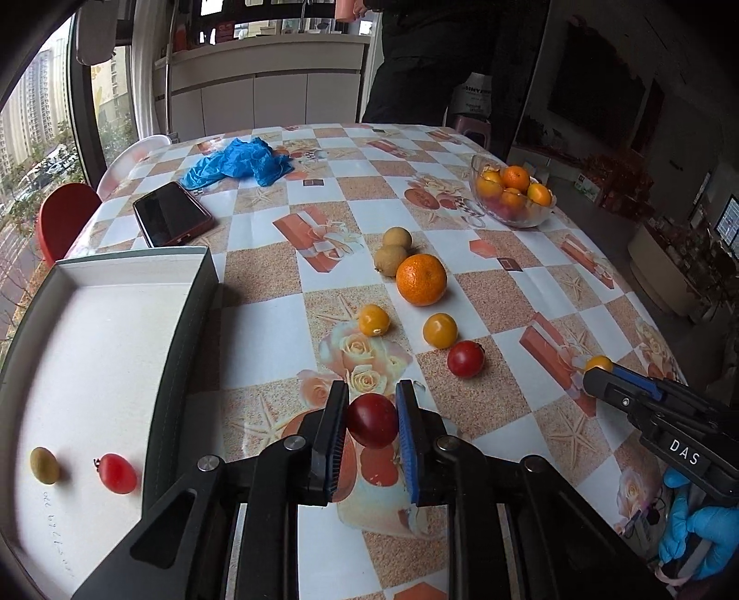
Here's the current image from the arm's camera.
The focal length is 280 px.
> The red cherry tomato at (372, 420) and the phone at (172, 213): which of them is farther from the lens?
phone
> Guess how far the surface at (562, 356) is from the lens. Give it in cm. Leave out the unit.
19.9
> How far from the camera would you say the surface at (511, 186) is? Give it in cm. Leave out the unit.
31.8
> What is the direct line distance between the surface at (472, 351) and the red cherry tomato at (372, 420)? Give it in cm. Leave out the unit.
8.7
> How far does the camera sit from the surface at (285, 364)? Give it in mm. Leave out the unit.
168
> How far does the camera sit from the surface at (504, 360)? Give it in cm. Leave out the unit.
18.9
